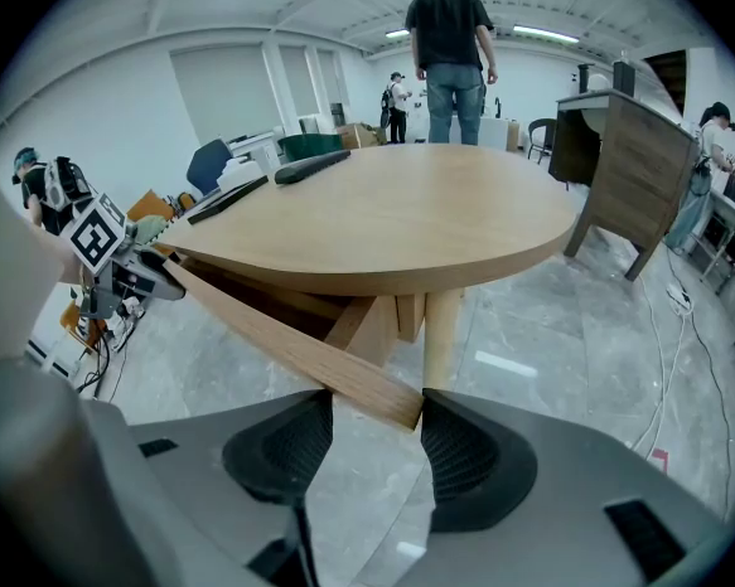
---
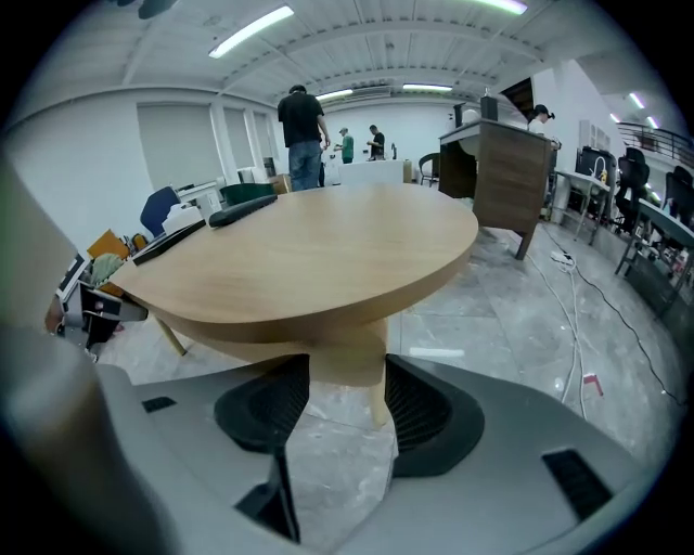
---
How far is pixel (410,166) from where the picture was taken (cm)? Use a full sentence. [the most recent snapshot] The distance from the camera to pixel (410,166) comes out to 391.3 cm.
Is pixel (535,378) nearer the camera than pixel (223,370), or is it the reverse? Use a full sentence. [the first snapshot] Between pixel (535,378) and pixel (223,370), the one closer to the camera is pixel (535,378).
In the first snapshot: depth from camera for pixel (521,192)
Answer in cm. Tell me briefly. The z-distance from the camera to pixel (521,192) is 11.7 cm.
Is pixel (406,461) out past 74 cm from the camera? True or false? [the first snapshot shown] False
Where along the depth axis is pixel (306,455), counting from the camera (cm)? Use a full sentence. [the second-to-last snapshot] As far as I can tell, pixel (306,455) is 6.8 cm from the camera.
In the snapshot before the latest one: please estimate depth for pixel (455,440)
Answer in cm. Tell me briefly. The depth of pixel (455,440) is 6.0 cm.
